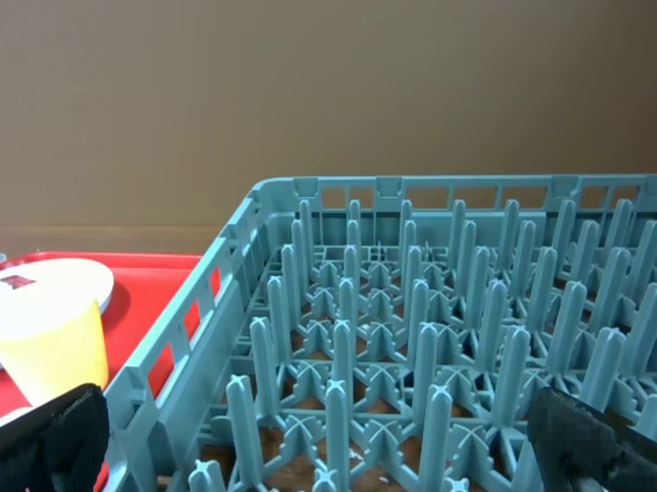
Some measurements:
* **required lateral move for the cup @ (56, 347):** left
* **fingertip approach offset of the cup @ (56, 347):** 17.4 cm
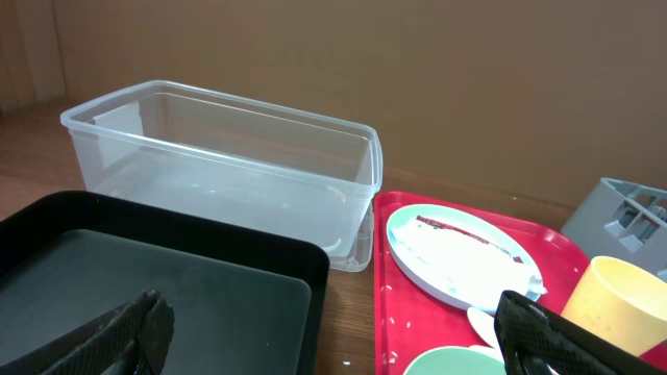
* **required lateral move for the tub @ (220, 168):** left
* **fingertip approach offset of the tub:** 21.9 cm
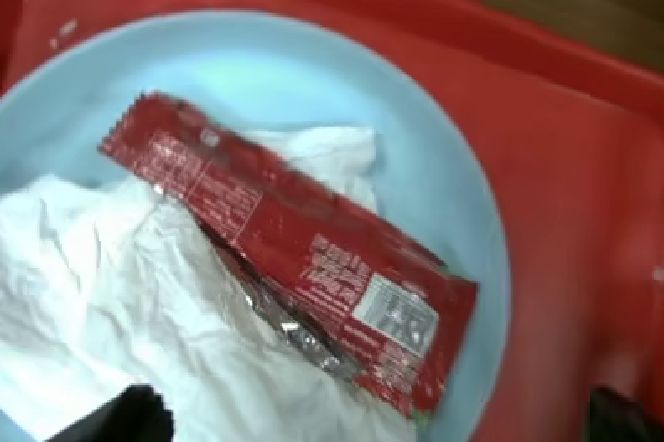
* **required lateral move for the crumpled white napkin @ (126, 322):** left
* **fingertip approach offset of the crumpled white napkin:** 6.8 cm
